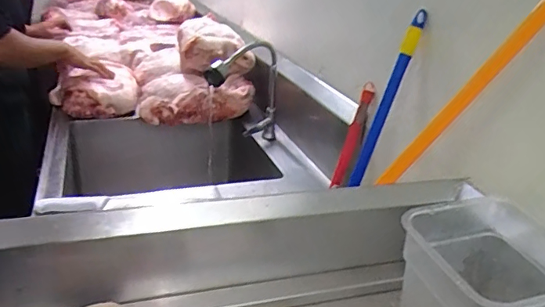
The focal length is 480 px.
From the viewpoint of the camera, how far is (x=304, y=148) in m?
1.421

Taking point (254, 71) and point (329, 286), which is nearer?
point (329, 286)

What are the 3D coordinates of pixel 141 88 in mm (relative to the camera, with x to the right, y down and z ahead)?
(-420, -207, 1533)

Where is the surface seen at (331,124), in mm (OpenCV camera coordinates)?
(172, -83, 1397)

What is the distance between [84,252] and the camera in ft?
1.933

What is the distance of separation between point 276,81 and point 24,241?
2.978ft

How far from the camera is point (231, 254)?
668 mm

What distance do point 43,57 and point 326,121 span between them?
0.790 meters

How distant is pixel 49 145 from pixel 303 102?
68.9 centimetres

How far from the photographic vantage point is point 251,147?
1.411 metres

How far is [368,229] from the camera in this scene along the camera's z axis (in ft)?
2.353

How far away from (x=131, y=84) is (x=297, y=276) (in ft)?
3.393

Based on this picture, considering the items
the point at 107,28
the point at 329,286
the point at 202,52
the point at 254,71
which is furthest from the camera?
the point at 107,28

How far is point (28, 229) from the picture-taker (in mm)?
567

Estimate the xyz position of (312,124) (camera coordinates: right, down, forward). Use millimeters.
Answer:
(116, -84, 1410)

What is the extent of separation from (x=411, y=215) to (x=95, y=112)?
1055mm

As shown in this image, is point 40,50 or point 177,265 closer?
point 177,265

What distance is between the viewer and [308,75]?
1460 millimetres

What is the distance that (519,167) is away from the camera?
2.383 feet

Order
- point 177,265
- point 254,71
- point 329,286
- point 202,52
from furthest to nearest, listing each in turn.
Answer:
point 254,71 → point 202,52 → point 329,286 → point 177,265

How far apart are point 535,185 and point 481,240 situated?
0.126 meters

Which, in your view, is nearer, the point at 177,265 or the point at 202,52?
the point at 177,265

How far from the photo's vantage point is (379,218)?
71.4 centimetres
